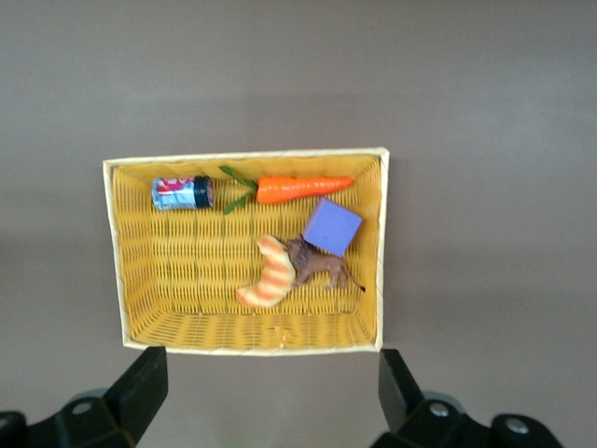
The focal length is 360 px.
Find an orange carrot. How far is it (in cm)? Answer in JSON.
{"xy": [301, 188], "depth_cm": 52.4}
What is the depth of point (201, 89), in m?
0.530
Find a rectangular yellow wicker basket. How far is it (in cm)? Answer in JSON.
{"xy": [121, 281], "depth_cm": 51.7}
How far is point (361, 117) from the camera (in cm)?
53.2
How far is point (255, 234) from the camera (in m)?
0.563
